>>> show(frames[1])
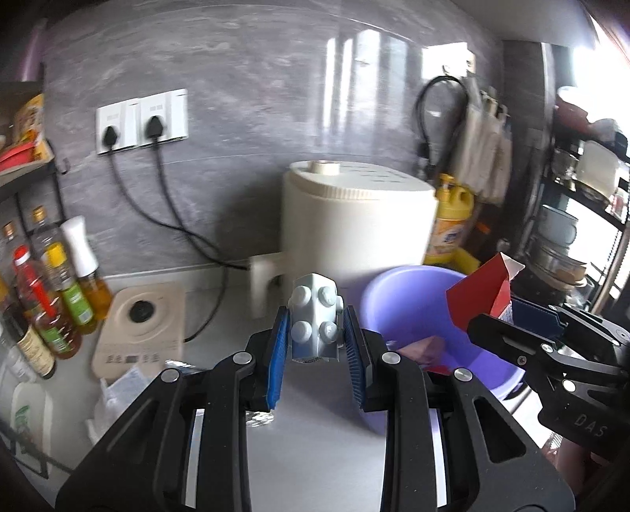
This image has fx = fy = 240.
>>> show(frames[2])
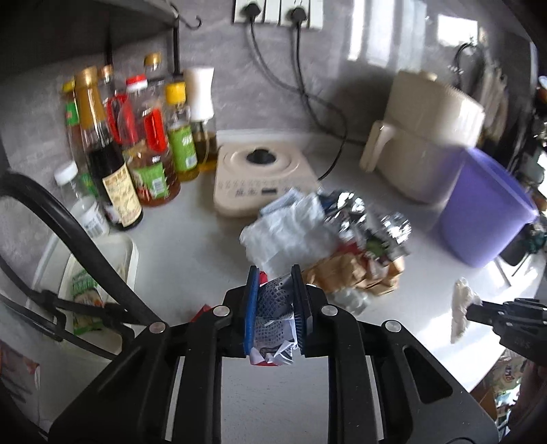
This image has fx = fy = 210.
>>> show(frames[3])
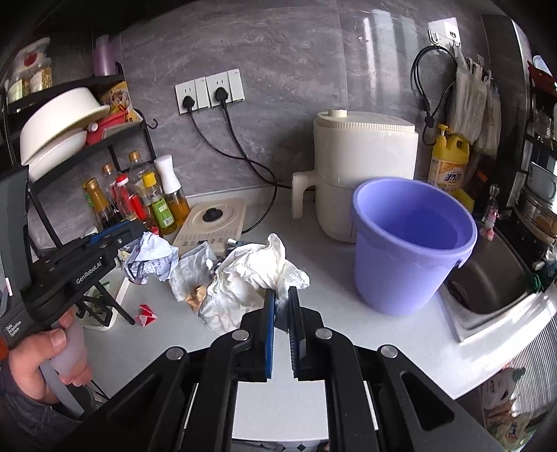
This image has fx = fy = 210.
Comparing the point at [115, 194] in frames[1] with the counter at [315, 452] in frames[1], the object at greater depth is the point at [115, 194] in frames[1].
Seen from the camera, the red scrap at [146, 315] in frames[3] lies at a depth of 34.4 centimetres.
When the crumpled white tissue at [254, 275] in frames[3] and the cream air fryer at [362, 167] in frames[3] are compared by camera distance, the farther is the cream air fryer.
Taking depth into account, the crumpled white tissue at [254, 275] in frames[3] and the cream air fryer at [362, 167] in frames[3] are 29.1 centimetres apart.
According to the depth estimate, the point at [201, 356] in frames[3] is 6.8 centimetres from the camera.
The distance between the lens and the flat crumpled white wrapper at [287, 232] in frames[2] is 23.9 centimetres.
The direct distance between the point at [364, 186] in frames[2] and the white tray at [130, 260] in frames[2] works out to 42.6 centimetres.
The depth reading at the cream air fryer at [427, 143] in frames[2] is 29.0 centimetres.
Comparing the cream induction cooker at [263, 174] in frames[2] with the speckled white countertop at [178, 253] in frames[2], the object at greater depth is the cream induction cooker.
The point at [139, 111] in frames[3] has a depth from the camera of 41.5 centimetres.
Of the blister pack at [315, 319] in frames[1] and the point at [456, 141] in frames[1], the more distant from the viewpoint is the point at [456, 141] in frames[1].
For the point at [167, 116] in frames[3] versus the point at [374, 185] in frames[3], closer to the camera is the point at [374, 185] in frames[3].
